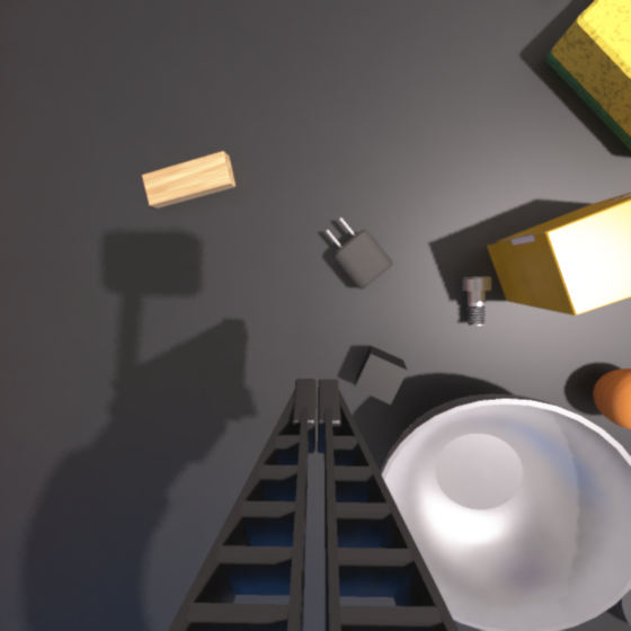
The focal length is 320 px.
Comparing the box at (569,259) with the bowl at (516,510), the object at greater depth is the bowl.
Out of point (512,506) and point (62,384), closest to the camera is point (512,506).
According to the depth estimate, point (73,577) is 13.4 inches from the camera.
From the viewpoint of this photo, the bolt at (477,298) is 8.9 inches away.
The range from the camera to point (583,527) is 8.9 inches.
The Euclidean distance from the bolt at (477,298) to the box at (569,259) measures 2.9 inches.
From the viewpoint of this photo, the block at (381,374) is 9.1 inches away.
